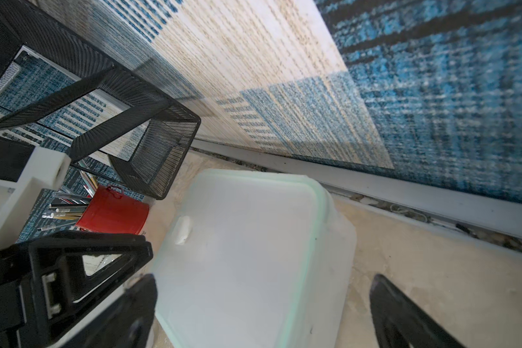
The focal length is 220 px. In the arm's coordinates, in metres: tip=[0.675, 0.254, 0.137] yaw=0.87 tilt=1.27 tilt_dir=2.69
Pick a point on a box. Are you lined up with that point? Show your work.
Box: at (246, 257)
Where the gripper would land if it went straight down: (314, 306)
Offset right in the picture: about -0.045 m
Offset up in the picture: about 0.031 m
Picture right, in the arm's axes = (cos(yaw), sin(yaw)) = (cos(0.87), sin(0.87)) = (0.645, 0.764)
Picture up, in the arm's axes = (-sin(yaw), cos(yaw)) = (-0.764, 0.645)
Move = offset right * picture right + offset up * picture up = -0.045 * (0.645, 0.764) + 0.031 * (-0.764, 0.645) = (-0.053, -0.014) m
Target = tip + move = (0.675, 0.254) + (-0.053, -0.014) = (0.622, 0.240) m
Distance to move = sqrt((-0.053)^2 + (-0.014)^2) = 0.055 m
Lined up (within 0.02 m)? 0.055 >= 0.02, so no
